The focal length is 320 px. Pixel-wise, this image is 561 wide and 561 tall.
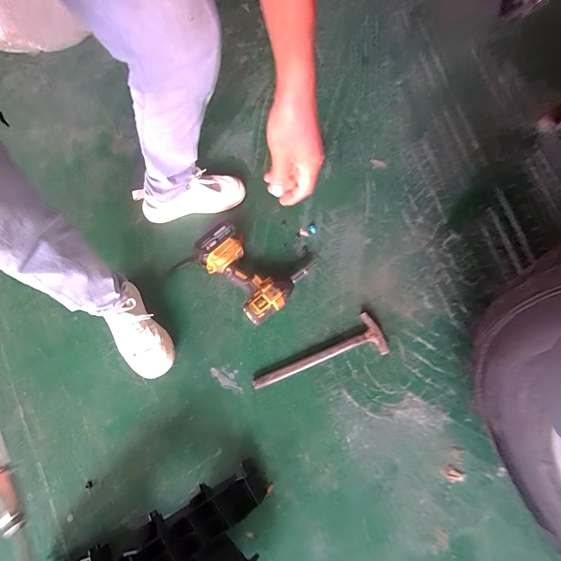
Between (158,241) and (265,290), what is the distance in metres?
0.346

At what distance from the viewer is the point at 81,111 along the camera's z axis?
42.06 inches

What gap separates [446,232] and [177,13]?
0.721 meters

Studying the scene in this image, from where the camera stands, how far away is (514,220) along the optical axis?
2.791 ft

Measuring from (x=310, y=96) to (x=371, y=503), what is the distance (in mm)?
682

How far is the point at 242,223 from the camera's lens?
2.863 feet

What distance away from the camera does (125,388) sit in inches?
27.36

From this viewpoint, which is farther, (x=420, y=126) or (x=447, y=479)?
(x=420, y=126)

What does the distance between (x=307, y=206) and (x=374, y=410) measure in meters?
0.529

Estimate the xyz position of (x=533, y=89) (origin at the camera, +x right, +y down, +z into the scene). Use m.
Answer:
(0.714, -0.540, 0.994)

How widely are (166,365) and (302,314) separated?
1.071ft

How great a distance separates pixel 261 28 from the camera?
3.713 feet

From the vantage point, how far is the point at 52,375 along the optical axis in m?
0.710

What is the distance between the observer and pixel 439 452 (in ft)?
2.101

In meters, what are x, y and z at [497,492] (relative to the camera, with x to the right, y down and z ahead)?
(0.398, 0.395, 0.608)

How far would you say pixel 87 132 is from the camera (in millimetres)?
1026

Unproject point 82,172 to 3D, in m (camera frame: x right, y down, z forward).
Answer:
(-0.599, -0.321, 0.949)

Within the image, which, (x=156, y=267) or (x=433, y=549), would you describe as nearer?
(x=433, y=549)

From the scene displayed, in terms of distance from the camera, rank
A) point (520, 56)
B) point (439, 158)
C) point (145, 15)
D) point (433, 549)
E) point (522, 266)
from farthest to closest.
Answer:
1. point (520, 56)
2. point (439, 158)
3. point (522, 266)
4. point (433, 549)
5. point (145, 15)

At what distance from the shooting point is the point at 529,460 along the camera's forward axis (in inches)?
20.57

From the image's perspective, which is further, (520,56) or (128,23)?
(520,56)

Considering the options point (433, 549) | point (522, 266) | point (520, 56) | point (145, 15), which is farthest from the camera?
point (520, 56)

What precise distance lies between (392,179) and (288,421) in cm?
68.6
